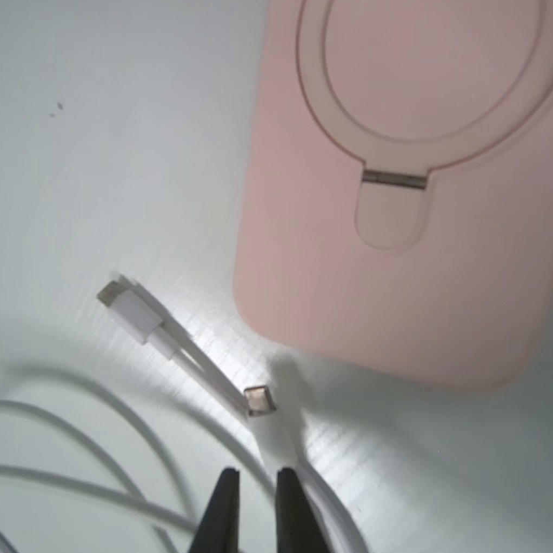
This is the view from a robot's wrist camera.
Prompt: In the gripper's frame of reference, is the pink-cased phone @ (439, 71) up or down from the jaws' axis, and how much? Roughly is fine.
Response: up: 9 cm

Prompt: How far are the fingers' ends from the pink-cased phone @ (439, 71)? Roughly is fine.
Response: approximately 10 cm

